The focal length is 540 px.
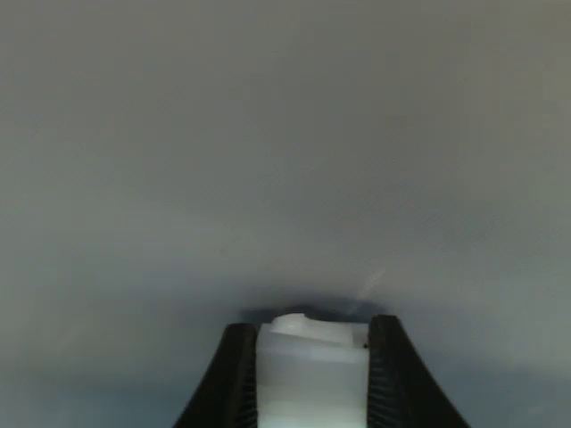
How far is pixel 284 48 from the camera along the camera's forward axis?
10.8 centimetres

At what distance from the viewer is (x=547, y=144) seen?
0.358ft

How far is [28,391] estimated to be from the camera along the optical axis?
15.0 centimetres

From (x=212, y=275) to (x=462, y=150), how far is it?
2.49 inches

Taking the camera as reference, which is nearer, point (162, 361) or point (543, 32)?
point (543, 32)

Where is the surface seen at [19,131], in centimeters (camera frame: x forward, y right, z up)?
(12.2, -5.9, 1.8)

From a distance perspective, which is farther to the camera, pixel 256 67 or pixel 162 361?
pixel 162 361

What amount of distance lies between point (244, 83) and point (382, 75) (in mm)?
28

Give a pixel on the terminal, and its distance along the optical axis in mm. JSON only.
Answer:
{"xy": [311, 371], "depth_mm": 118}

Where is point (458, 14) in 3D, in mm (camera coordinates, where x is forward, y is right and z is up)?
(102, 32, 37)

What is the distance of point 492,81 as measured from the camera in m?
0.106

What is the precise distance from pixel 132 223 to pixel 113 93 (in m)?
0.030

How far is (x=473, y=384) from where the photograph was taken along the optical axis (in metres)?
0.132

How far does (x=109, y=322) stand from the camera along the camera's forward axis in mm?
138

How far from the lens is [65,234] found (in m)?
0.130

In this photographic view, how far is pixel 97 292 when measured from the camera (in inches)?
5.33
